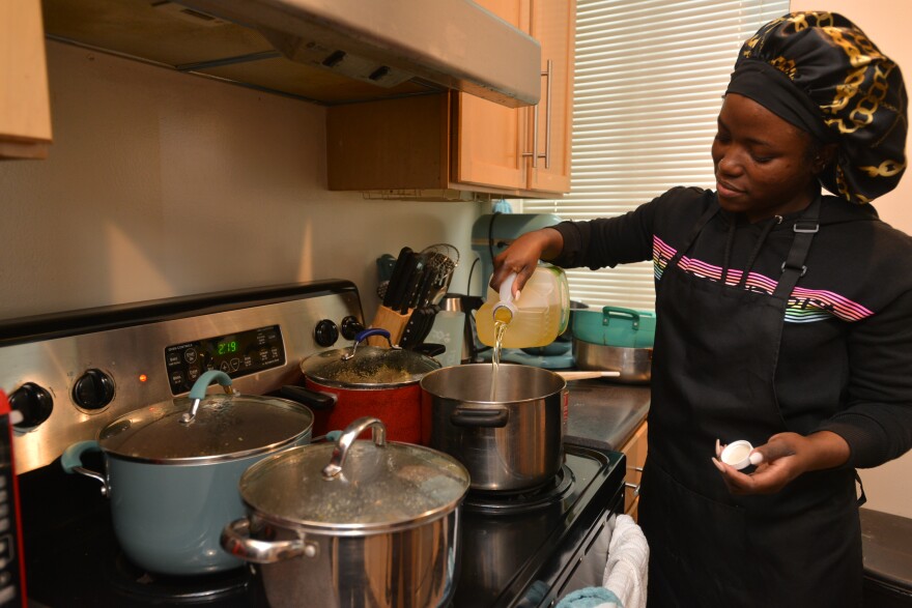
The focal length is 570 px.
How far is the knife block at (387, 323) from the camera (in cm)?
125.2
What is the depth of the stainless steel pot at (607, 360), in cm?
161.3
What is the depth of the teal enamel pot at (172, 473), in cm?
64.4
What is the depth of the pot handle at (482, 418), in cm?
79.5
